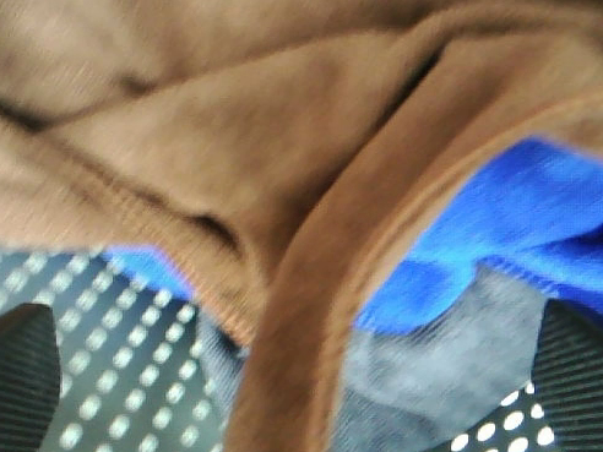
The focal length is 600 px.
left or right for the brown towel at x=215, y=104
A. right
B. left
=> B
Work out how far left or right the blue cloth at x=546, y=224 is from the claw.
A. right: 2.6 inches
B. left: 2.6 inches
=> A
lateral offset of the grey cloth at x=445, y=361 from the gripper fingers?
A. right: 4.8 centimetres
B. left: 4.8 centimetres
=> A
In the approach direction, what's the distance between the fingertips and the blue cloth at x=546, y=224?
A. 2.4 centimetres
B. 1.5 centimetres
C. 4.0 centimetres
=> C
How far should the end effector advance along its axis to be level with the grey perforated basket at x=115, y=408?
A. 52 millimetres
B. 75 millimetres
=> A
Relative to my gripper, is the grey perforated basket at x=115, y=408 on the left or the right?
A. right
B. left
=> B
